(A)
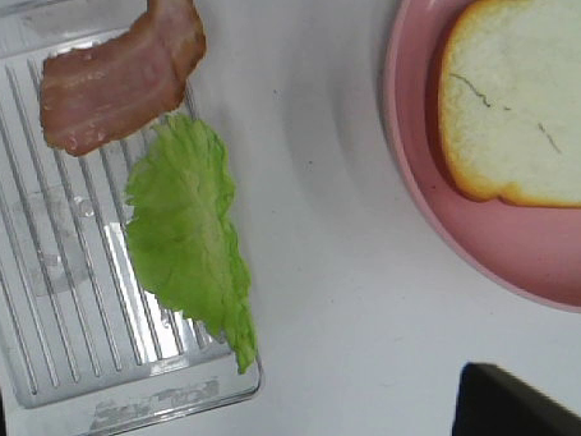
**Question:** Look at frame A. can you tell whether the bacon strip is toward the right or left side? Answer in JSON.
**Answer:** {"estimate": "left"}

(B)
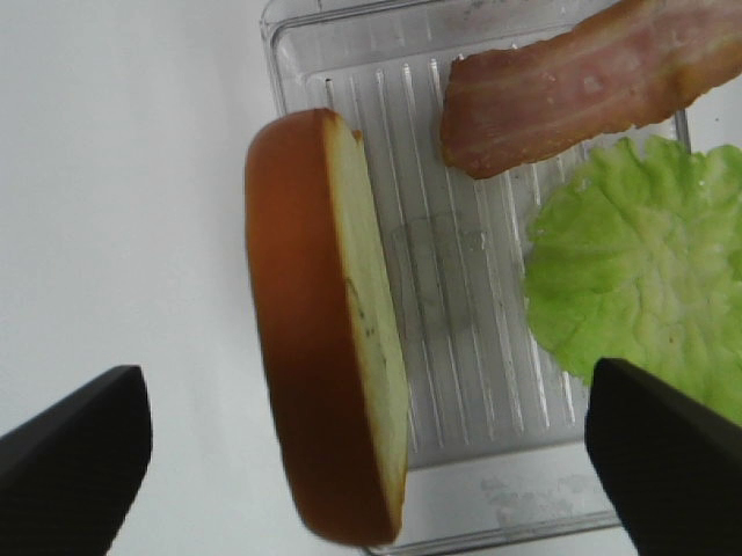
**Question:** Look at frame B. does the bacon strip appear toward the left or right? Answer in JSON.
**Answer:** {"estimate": "right"}

